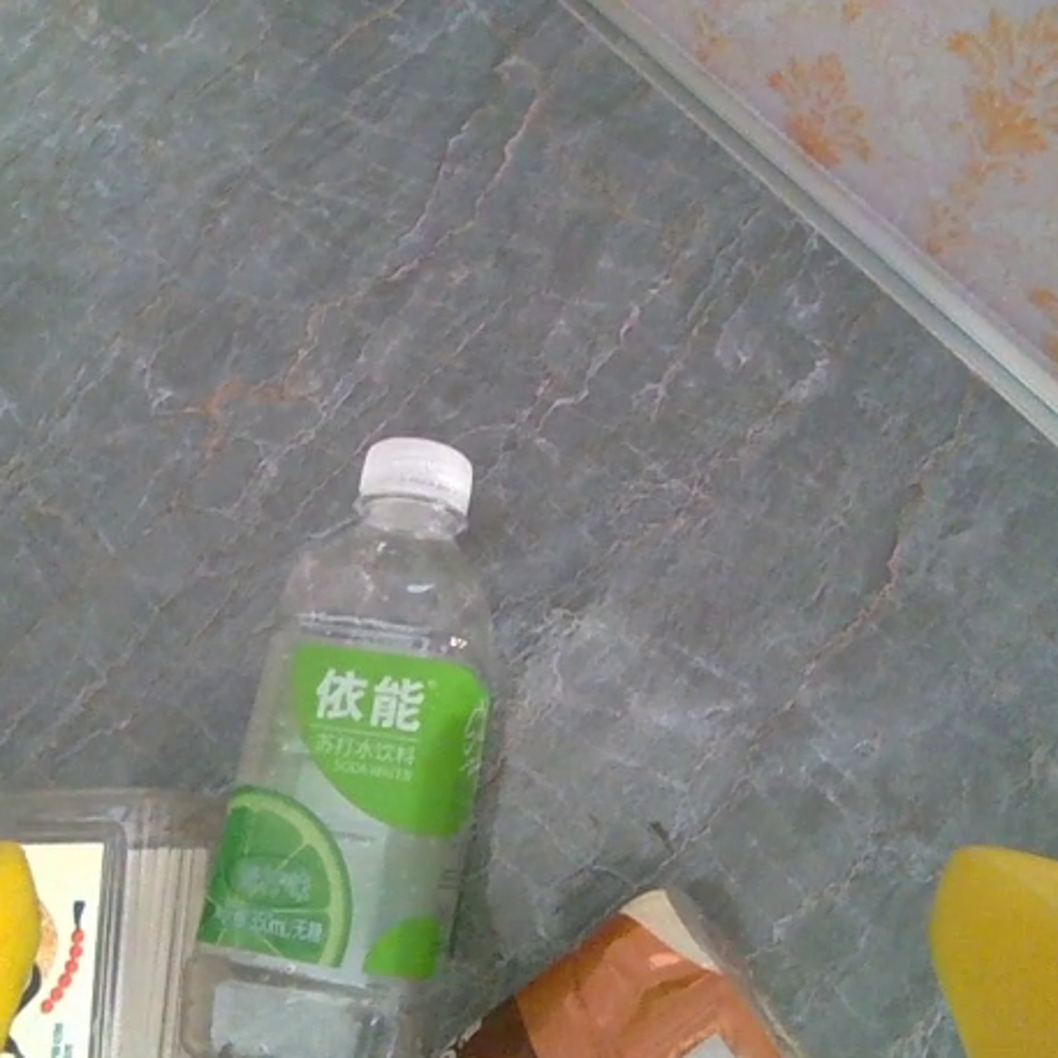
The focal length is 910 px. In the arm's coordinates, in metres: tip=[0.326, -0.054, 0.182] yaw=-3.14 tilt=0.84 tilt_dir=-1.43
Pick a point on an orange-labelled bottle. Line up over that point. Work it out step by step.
Orange-labelled bottle: pixel (623, 1029)
Going straight down, the gripper lands at: (582, 897)
Error right in the picture ≈ 0.011 m
Error up in the picture ≈ -0.025 m
Picture right, in the arm's axes = (cos(yaw), sin(yaw)) = (cos(-3.14), sin(-3.14)) = (-1.000, -0.002)
Picture up, in the arm's axes = (-sin(yaw), cos(yaw)) = (0.002, -1.000)
Move = error right × picture right + error up × picture up = 0.011 × (-1.000, -0.002) + (-0.025) × (0.002, -1.000) = (-0.011, 0.025) m
New position = tip + move = (0.326, -0.054) + (-0.011, 0.025) = (0.315, -0.029) m
Length of the move = √((-0.011)² + 0.025²) = 0.027 m
Lined up already (within 0.02 m)? 0.027 ≥ 0.02, so no
